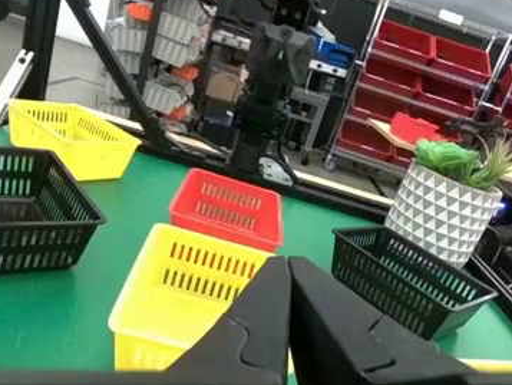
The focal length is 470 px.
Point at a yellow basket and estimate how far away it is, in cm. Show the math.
Position in the image: (42, 130)
Endpoints: (10, 104), (125, 168)
Apparent span = sqrt((125 - 10)^2 + (168 - 104)^2) = 132 px
Actual span ≈ 15.5 cm
Distance = focal length * actual span / apparent span = 470 * 15.5 / 132 = 55.2 cm
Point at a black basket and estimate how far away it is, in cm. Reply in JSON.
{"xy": [10, 201], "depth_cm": 45.5}
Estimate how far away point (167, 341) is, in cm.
25.7
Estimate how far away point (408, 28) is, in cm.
372.2
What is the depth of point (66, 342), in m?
0.309
